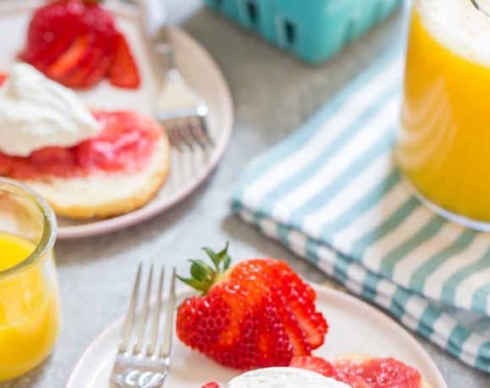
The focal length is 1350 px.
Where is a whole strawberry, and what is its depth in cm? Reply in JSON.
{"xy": [249, 313], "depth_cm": 50.0}
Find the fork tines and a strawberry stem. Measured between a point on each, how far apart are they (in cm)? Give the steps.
Fork tines: pixel (142, 320), depth: about 53.0 cm
Strawberry stem: pixel (207, 271), depth: about 51.1 cm
Difference across the image: about 3.3 cm
Depth difference = 53.0 - 51.1 = 1.9 cm
Total distance = sqrt(difference across the image^2 + depth difference^2) = sqrt(3.3^2 + 1.9^2) = 3.8 cm
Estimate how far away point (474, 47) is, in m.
0.529
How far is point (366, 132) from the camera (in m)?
0.630
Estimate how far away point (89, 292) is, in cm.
56.6
